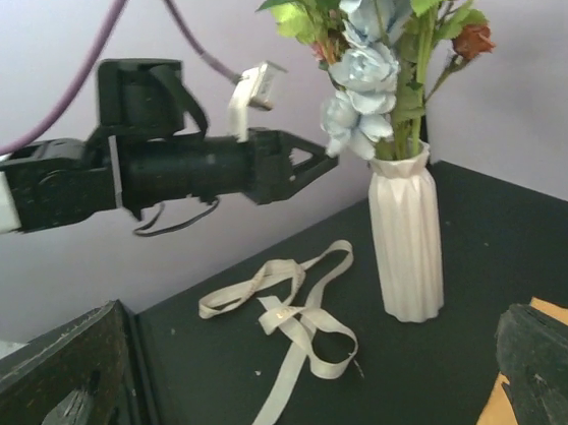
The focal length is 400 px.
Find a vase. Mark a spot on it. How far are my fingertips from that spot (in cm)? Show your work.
Where the fingertips would meet: pixel (310, 327), depth ≈ 9.6 cm
Vase: pixel (403, 208), depth ≈ 45.3 cm
Ahead = object depth - fingertip depth = 45.3 - 9.6 = 35.7 cm
Right of the fingertips ≈ 11.6 cm
Down from the fingertips ≈ -1.1 cm
Straight-line distance = sqrt(ahead^2 + right^2 + down^2) = sqrt(35.7^2 + 11.6^2 + (-1.1)^2) = 37.6 cm
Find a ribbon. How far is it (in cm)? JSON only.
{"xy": [279, 314], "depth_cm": 57.1}
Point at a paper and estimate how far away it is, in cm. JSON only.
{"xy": [503, 414], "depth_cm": 40.1}
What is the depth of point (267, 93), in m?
0.37
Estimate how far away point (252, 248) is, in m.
0.83
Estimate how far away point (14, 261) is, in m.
0.63
